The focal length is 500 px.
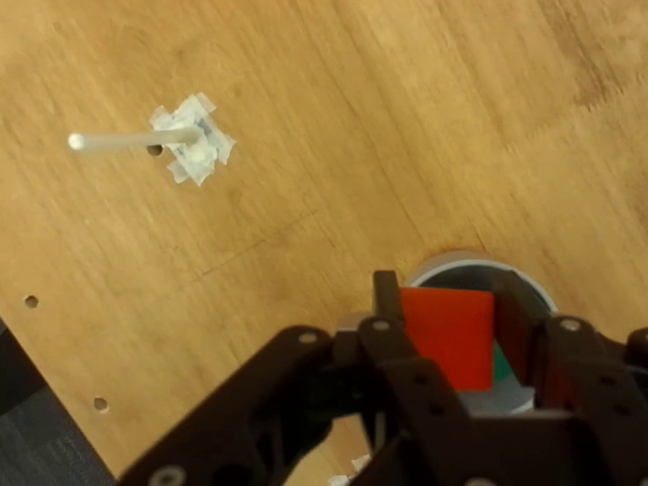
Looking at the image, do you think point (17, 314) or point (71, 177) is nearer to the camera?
point (71, 177)

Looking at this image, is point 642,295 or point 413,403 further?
point 642,295

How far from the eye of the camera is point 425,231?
290 mm

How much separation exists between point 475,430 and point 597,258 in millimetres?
243

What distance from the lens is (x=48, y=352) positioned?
1.104 ft

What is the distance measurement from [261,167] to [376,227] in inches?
3.03

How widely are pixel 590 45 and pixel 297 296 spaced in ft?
0.716

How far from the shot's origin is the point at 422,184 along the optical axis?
28.6cm

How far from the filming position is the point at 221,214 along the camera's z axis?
0.305m

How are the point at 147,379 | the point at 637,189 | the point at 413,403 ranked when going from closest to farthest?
the point at 413,403, the point at 637,189, the point at 147,379

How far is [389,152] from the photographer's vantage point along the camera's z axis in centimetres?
28.5

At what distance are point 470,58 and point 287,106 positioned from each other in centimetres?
10.6

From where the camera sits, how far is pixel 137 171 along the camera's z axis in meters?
0.307

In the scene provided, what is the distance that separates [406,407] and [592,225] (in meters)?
0.239

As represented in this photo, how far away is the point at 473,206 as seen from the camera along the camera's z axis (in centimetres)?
28.4

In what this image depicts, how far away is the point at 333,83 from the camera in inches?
11.09

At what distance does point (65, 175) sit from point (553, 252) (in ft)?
0.975

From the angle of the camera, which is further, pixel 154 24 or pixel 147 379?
pixel 147 379

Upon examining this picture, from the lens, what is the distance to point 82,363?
33.5cm

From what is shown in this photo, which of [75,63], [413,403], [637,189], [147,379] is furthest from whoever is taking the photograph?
[147,379]

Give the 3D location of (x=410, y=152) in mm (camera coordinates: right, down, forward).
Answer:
(50, -52, 283)

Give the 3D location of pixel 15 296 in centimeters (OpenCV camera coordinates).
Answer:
(-19.8, 3.5, 33.2)

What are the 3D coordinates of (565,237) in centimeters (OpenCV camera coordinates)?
(14.1, -0.3, 28.1)
